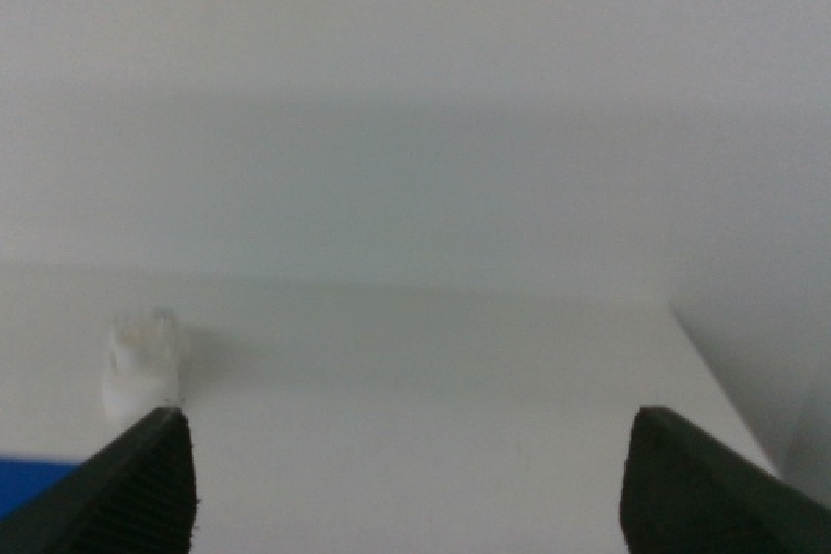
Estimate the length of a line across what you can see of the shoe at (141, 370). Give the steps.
True size ≈ 4.9 cm
Endpoints: (104, 367), (181, 374)
Size in pixels = √((181 - 104)² + (374 - 367)²) = 77 px
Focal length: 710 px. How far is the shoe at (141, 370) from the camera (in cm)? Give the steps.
Depth = focal length × true size / size in pixels = 710 × 4.9 / 77 = 45.2 cm
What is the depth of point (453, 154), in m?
0.617
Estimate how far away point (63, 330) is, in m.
0.569
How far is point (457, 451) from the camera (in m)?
0.440
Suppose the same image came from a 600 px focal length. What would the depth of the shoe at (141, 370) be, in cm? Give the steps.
Depth = focal length × true size / size in pixels = 600 × 4.9 / 77 = 38.2 cm
